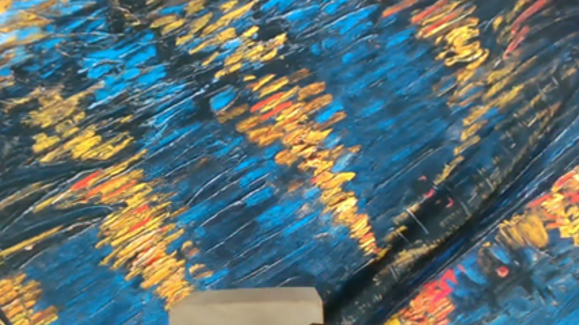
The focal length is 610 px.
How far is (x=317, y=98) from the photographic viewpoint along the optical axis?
1.532 feet

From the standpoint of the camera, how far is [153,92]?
45.3 centimetres

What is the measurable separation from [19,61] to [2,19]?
32 mm

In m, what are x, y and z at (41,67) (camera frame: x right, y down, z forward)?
(-0.182, -0.070, 0.442)

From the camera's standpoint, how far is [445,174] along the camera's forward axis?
1.569ft

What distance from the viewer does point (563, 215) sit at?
1.610 ft

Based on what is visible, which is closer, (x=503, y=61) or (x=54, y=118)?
(x=54, y=118)

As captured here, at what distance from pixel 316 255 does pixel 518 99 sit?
0.641 ft

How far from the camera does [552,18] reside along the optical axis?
0.484 metres

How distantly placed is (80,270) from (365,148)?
233mm

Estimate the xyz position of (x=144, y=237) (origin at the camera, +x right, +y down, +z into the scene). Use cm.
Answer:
(-10.9, 5.6, 45.3)

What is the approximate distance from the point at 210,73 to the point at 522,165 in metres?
0.249

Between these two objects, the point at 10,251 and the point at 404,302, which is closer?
the point at 10,251

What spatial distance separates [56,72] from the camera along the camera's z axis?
1.455 ft

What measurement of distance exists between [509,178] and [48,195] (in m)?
0.349

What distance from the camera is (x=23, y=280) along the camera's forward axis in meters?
0.443

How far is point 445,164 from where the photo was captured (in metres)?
0.479

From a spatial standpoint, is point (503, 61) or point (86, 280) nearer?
point (86, 280)

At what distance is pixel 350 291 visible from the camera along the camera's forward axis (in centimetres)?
46.5

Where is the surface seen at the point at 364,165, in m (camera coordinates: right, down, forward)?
(0.057, 0.003, 0.471)

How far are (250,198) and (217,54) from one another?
0.111m
